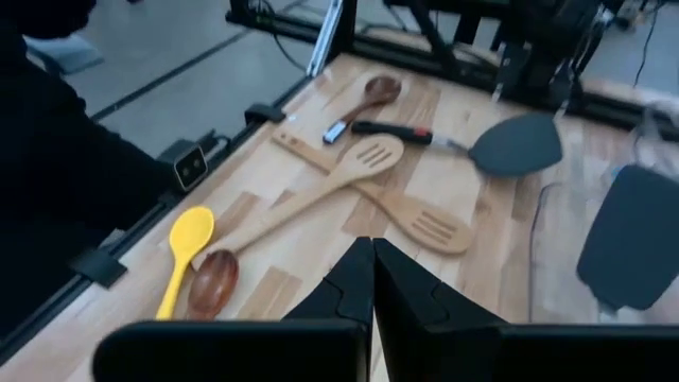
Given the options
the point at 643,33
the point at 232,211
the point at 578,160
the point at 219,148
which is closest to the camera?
the point at 232,211

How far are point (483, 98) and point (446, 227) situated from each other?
324 mm

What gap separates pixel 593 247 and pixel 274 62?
2.364 metres

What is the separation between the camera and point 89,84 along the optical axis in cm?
205.2

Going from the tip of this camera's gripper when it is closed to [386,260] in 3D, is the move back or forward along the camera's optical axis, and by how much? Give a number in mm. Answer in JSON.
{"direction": "back", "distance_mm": 23}

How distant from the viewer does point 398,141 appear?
478 millimetres

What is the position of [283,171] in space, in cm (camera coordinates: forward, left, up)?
(45.3, 7.3, 2.7)

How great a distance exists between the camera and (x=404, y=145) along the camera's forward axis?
0.504 m

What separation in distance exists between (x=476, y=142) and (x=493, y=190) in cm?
9.0

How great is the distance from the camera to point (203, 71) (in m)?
2.235

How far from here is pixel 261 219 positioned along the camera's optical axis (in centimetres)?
39.2

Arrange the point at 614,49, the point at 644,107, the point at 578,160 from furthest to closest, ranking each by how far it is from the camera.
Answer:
the point at 614,49 > the point at 644,107 > the point at 578,160

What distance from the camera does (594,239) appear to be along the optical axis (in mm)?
300

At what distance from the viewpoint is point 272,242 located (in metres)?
0.377

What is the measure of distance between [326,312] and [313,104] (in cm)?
53.1

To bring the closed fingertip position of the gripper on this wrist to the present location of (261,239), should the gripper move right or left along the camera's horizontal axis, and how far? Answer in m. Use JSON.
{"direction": "left", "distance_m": 0.096}

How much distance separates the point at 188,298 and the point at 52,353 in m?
0.110

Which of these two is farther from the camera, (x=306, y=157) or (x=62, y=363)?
(x=306, y=157)

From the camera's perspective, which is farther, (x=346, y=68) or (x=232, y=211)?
(x=346, y=68)

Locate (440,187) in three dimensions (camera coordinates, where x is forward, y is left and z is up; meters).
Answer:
(0.453, -0.132, 0.007)

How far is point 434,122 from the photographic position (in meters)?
0.551

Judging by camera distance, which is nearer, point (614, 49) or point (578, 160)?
point (578, 160)

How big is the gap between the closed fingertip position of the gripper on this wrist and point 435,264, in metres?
0.284

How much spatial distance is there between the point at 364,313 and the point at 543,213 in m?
0.447

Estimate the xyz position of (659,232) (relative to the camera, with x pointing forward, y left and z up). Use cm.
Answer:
(28.9, -26.9, -3.4)

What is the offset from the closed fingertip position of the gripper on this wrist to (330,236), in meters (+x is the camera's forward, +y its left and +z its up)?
(0.279, 0.021, -0.030)

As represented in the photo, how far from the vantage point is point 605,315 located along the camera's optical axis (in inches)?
11.07
